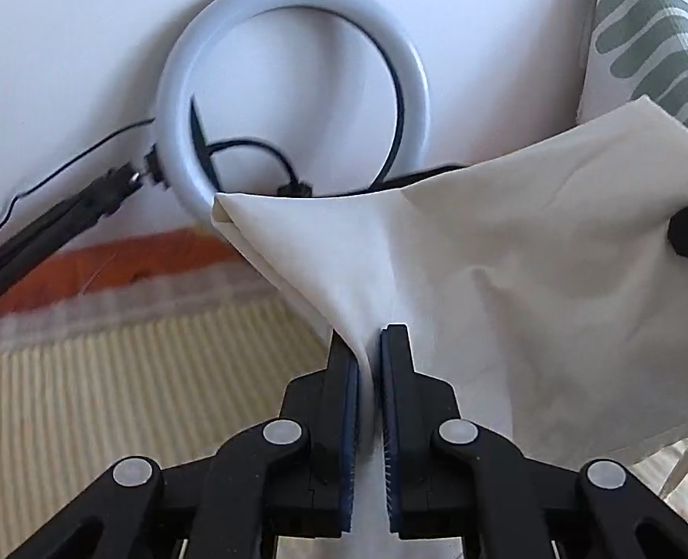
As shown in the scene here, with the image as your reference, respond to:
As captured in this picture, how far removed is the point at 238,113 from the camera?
0.41 metres

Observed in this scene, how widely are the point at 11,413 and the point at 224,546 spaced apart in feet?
1.00

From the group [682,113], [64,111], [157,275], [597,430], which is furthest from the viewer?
[682,113]

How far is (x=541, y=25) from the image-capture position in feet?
1.75

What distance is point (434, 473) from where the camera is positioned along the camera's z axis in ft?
0.26

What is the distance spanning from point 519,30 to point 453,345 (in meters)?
0.52

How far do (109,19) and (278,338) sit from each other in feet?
0.94

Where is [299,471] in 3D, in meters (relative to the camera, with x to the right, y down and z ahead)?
(-0.008, 0.034, 0.080)

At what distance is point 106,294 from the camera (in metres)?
0.37

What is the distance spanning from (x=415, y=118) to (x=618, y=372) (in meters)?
0.33

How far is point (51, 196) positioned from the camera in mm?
369

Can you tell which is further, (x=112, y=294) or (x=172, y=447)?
(x=112, y=294)

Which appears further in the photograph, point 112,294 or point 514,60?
point 514,60

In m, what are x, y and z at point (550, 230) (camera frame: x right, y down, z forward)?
(0.084, -0.019, 0.182)

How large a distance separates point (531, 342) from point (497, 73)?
0.48 metres

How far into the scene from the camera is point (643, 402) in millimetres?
165

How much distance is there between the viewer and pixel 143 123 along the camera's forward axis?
361mm

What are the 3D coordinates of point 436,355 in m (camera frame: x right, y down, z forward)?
(0.031, 0.026, 0.163)

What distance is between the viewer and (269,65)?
40.0 cm

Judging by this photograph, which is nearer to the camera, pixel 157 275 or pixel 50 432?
pixel 50 432

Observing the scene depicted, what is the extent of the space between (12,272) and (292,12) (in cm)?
33.2

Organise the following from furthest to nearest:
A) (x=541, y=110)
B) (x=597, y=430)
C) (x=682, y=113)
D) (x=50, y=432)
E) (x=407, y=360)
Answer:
(x=541, y=110), (x=682, y=113), (x=50, y=432), (x=597, y=430), (x=407, y=360)

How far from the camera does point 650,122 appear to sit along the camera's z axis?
0.17 meters
